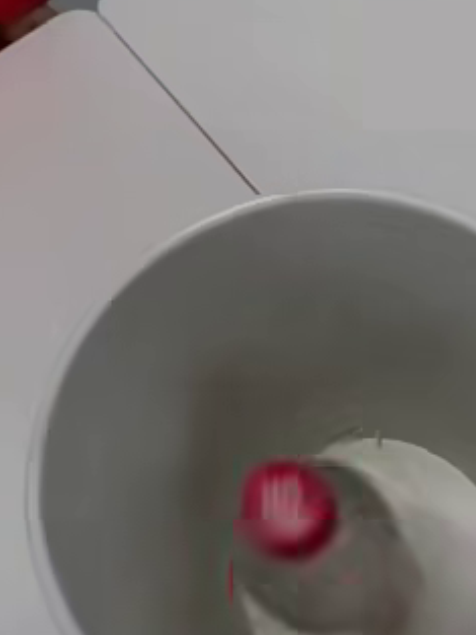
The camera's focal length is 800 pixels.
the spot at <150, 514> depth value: 37.2 cm.
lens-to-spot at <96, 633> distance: 27.8 cm.
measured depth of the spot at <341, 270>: 35.9 cm.
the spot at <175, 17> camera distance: 74.7 cm.
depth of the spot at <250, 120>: 65.9 cm.
